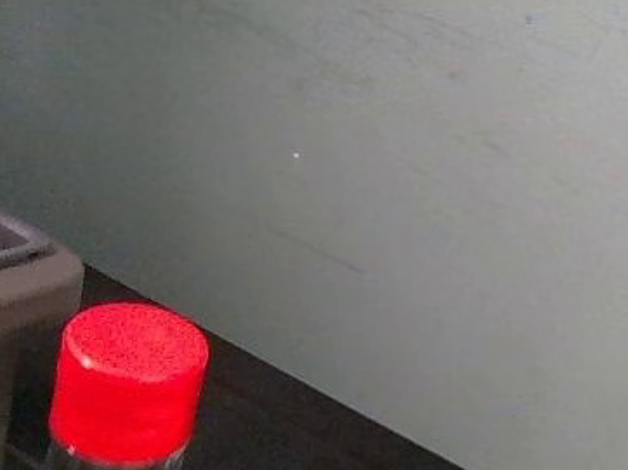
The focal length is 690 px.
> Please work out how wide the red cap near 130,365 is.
Maybe 2.7 cm.
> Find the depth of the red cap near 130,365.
Estimated at 13.2 cm.
